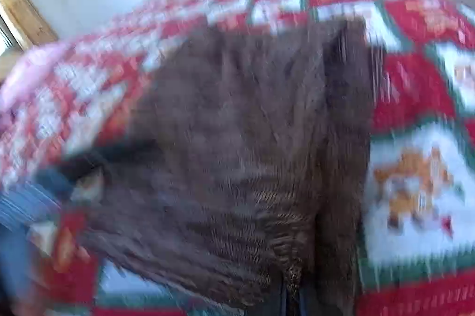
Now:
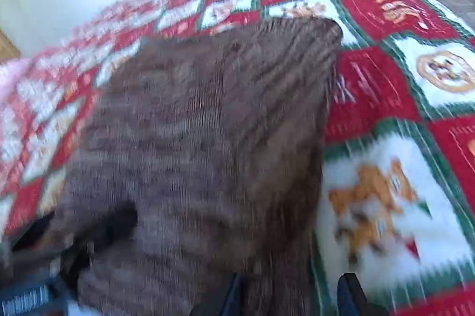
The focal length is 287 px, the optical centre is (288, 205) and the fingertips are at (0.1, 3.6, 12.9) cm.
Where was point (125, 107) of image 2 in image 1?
[173, 91]
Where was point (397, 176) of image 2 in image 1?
[437, 161]
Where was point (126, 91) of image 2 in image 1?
[175, 77]
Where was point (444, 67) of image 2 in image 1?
out of view
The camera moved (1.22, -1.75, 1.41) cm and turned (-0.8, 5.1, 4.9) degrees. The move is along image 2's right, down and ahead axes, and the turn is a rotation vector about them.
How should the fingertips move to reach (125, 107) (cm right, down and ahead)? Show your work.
Same point in image 1: (173, 91)
Lens distortion: too large to triangulate
Depth by eye ~ 17.9 cm
Right of the camera ~ -12.1 cm
Down from the camera ~ -7.3 cm
From the fingertips = (right, down, depth) - fingertips = (-12.1, -7.3, 17.9) - (0.1, 3.6, 12.9) = (-12.2, -10.9, 5.0) cm
If I closed now, would that point be between the fingertips? no
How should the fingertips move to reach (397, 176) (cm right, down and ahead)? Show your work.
Same point in image 1: (437, 161)
Lens distortion: too large to triangulate
Depth by eye ~ 13.7 cm
Right of the camera ~ 5.5 cm
Down from the camera ~ -1.5 cm
From the fingertips = (right, down, depth) - fingertips = (5.5, -1.5, 13.7) - (0.1, 3.6, 12.9) = (5.4, -5.1, 0.8) cm
If I closed now, would that point be between the fingertips? no
